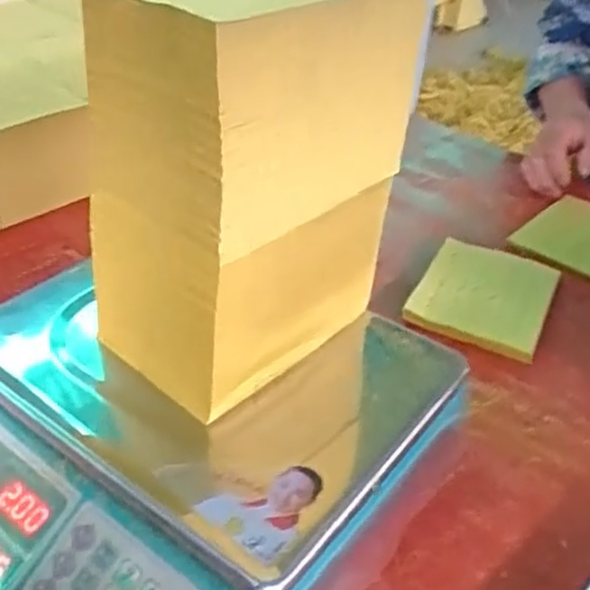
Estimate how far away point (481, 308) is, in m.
0.703
